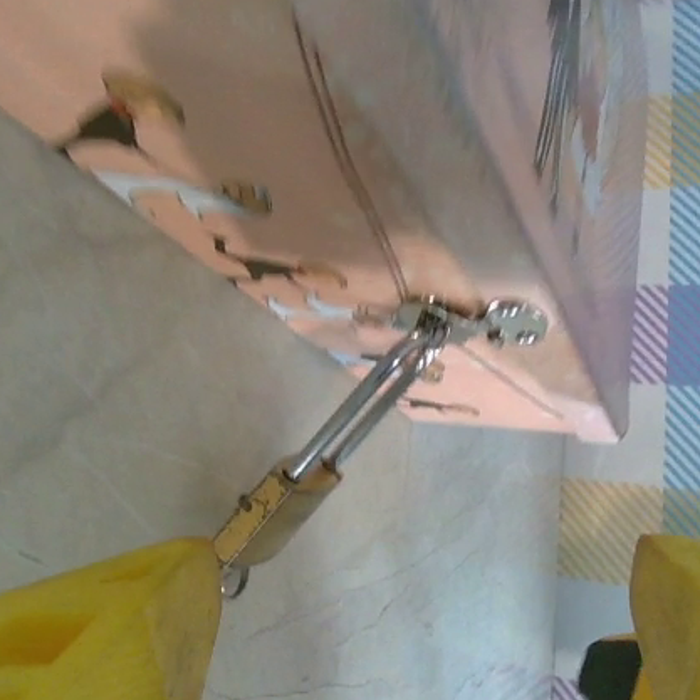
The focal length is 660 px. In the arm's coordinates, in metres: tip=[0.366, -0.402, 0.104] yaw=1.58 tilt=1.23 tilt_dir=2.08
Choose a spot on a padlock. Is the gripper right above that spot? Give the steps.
Padlock: pixel (274, 514)
Going straight down, the gripper lands at: (22, 515)
Error right in the image: about 0.046 m
Error up in the image: about -0.008 m
Image right, in the arm's axes = (cos(yaw), sin(yaw)) = (cos(1.58), sin(1.58)) = (-0.009, 1.000)
Image up, in the arm's axes = (-sin(yaw), cos(yaw)) = (-1.000, -0.009)
Move = error right * image right + error up * image up = 0.046 * (-0.009, 1.000) + (-0.008) * (-1.000, -0.009) = (0.008, 0.046) m
Goal = tip + move = (0.366, -0.402) + (0.008, 0.046) = (0.374, -0.356) m
Distance to move = sqrt(0.008^2 + 0.046^2) = 0.047 m
Lined up (within 0.02 m)? 0.047 >= 0.02, so no
